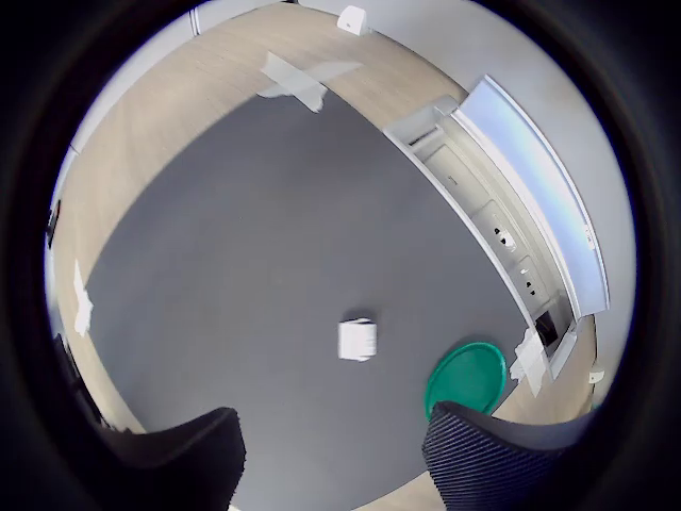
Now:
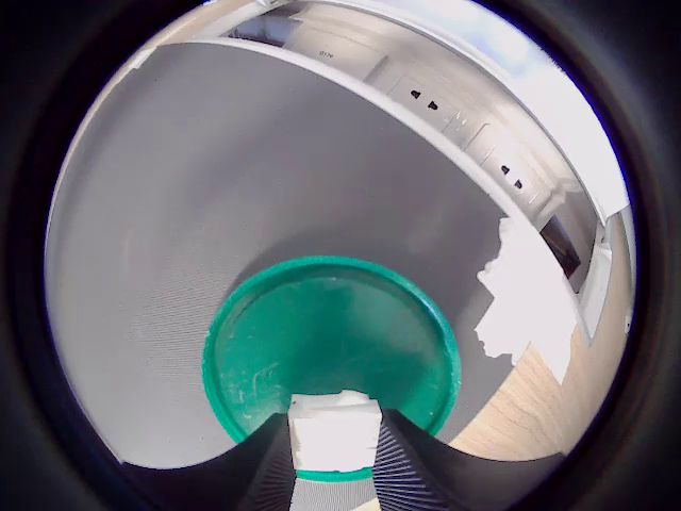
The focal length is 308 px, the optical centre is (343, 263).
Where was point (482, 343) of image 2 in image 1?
[510, 374]
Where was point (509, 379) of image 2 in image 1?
[515, 390]
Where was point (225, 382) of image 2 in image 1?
[432, 389]
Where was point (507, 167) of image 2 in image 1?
[529, 283]
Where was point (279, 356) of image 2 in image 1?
[456, 376]
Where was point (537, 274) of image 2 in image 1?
[533, 350]
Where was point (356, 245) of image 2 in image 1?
[486, 339]
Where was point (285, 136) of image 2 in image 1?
[473, 292]
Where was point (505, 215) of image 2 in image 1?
[528, 328]
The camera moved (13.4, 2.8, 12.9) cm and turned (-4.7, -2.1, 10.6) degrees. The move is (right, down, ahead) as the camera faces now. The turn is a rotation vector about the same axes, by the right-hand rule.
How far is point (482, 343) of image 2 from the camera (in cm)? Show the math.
In image 1: (510, 374)
Lens distortion: too large to triangulate
Depth ≈ 9.1 cm
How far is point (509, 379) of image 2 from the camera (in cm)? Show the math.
In image 1: (515, 390)
Lens distortion: too large to triangulate
Depth ≈ 9.1 cm
